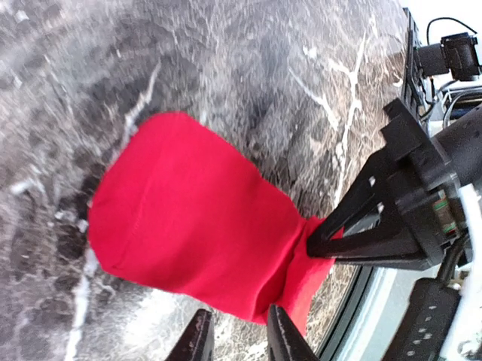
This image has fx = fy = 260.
the red fabric est. width ... 0.077 m.
measured depth of the red fabric ... 0.117 m.
